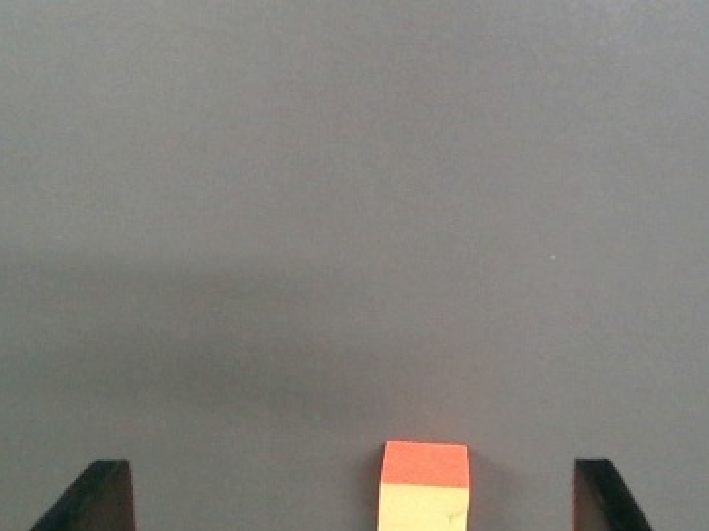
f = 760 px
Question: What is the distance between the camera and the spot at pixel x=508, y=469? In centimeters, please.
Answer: About 56.3 centimeters.

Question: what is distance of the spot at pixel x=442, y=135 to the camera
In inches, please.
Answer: The spot at pixel x=442, y=135 sits about 20.0 inches away.

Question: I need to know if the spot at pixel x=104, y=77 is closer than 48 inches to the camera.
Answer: yes

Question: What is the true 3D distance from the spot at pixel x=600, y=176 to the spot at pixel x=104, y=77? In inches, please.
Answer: ~13.7 inches

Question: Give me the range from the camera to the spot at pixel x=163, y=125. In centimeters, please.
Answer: Roughly 52.8 centimeters.

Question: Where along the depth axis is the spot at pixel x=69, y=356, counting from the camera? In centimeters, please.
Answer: Approximately 58.1 centimeters.

